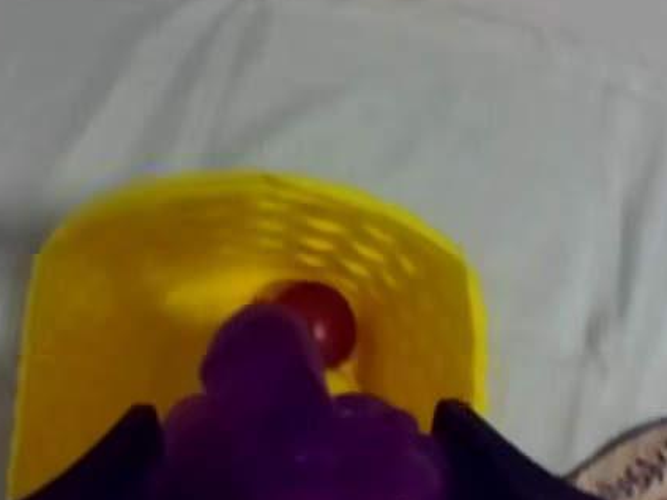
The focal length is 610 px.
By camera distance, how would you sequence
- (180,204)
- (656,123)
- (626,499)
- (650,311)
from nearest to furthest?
(180,204), (626,499), (650,311), (656,123)

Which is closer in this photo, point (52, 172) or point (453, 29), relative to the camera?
point (52, 172)

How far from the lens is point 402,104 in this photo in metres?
0.404

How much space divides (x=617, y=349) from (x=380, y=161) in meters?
0.202

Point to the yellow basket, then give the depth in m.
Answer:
(106,265), 0.279 m

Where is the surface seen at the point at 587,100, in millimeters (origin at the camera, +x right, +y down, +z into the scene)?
(193, -112, 423)

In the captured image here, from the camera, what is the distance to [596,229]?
0.395 metres

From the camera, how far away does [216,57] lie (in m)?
0.404

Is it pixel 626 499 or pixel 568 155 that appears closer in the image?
pixel 626 499

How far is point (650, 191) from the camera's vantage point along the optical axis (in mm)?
407

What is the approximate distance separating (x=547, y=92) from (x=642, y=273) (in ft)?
0.483

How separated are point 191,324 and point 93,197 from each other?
4.28 inches

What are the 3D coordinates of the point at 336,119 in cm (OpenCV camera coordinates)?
(0.3, -8.6, 39.7)

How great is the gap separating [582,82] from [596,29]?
5.5cm

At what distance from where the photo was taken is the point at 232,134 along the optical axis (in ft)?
1.272

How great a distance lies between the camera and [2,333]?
34.1 centimetres

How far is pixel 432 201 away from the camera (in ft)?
1.268

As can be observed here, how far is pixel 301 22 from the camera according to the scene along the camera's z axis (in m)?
0.416
